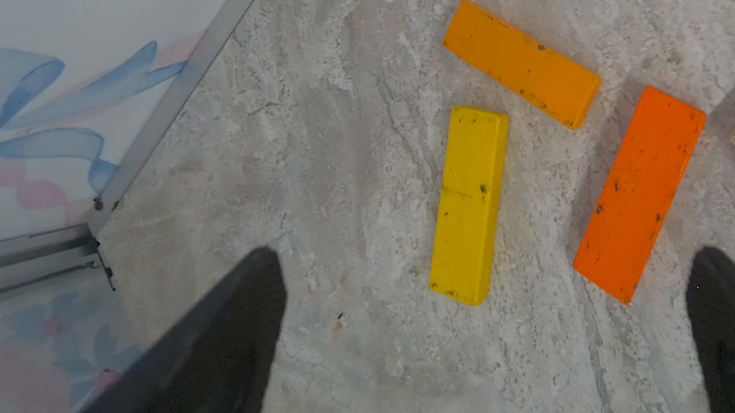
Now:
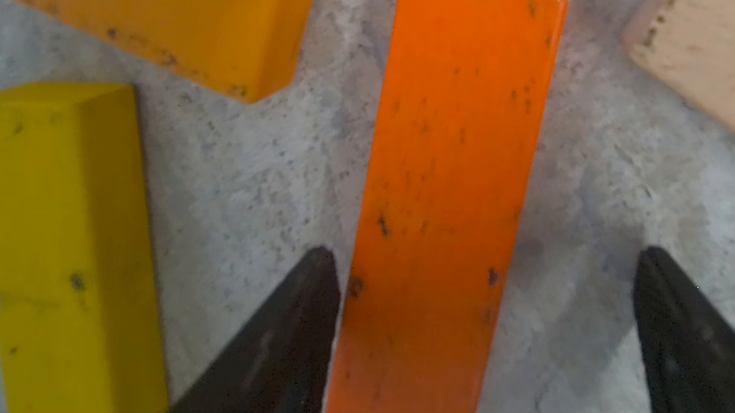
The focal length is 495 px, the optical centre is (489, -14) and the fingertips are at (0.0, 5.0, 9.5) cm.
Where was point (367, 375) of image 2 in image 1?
[596, 247]
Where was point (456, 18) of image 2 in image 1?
[662, 112]
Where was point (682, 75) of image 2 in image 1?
out of view
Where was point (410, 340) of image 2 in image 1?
[617, 236]
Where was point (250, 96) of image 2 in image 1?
[572, 126]
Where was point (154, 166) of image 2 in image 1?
[508, 152]
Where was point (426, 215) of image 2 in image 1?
[635, 185]
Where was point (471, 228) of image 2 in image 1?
[652, 195]
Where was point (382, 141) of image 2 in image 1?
[622, 152]
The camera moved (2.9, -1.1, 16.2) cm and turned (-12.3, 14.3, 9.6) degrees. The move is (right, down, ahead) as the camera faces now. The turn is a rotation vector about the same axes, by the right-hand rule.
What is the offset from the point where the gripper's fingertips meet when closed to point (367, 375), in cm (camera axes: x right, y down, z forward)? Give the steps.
In image 1: (596, 247)
Lens distortion: small
With the camera's turn undone = (596, 247) rotated by (12.3, -14.3, -9.6) degrees = (497, 109)
Disparity in y = 109 - 375 = -266 px
Pixels from centre = 109 - (-14) = 123 px
Depth = (focal length * move down - pixels from centre * move ahead) / disparity = (495 * (-1.1) - 123 * 16.2) / (-266) = (-544.5 - 1992.6) / (-266) = -2537.1 / (-266) = 9.5 cm
Right of the camera ~ -2.3 cm
Down from the camera ~ 7.0 cm
Offset = (right, down, depth) - fingertips = (-2.3, 7.0, 9.5) - (0.0, 5.0, 9.5) = (-2.3, 2.0, 0.0) cm
Is that point where the fingertips would close? maybe
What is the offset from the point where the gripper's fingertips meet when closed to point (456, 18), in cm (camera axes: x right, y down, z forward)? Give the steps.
In image 1: (662, 112)
Lens distortion: small
With the camera's turn undone = (662, 112) rotated by (12.3, -14.3, -9.6) degrees = (538, -19)
Disparity in x = 538 - 456 = 82 px
Pixels from centre = 538 - 489 = 49 px
Depth = (focal length * move right - pixels from centre * move ahead) / disparity = (495 * 2.9 - 49 * 16.2) / 82 = (1435.5 - 793.8) / 82 = 641.7 / 82 = 7.8 cm
Right of the camera = (x - centre x) * depth / focal length = (456 - 489) * 7.8 / 495 = -0.5 cm
Down from the camera = (y - centre y) * depth / focal length = (18 - (-14)) * 7.8 / 495 = 0.5 cm
Offset = (right, down, depth) - fingertips = (-0.5, 0.5, 7.8) - (0.0, 5.0, 9.5) = (-0.5, -4.5, -1.7) cm
Is that point where the fingertips would close? no
